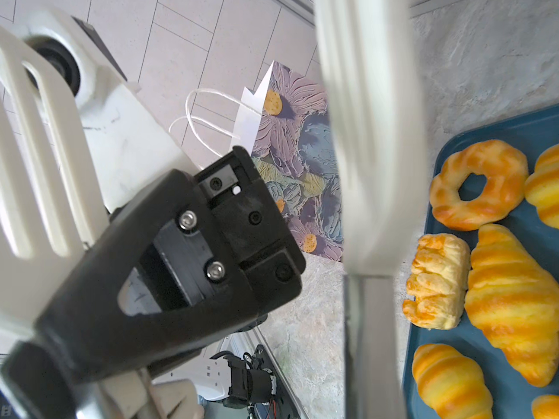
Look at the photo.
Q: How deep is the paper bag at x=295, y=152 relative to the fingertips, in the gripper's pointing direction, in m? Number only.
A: 0.33
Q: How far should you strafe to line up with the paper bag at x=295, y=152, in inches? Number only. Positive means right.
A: +3
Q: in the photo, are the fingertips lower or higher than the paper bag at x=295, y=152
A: lower
